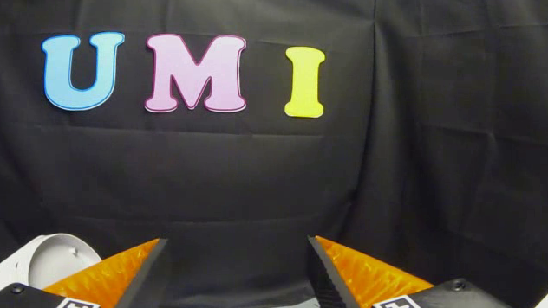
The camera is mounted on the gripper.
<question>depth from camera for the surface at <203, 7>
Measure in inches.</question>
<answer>36.0 inches</answer>
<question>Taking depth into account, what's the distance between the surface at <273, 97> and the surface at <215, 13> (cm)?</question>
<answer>43.5 centimetres</answer>
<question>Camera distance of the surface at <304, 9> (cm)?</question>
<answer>102.5 centimetres</answer>
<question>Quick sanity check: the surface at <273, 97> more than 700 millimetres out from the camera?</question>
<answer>Yes</answer>
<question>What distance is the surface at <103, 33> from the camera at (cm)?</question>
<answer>81.2 centimetres</answer>
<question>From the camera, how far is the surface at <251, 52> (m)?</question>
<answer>0.985 metres</answer>
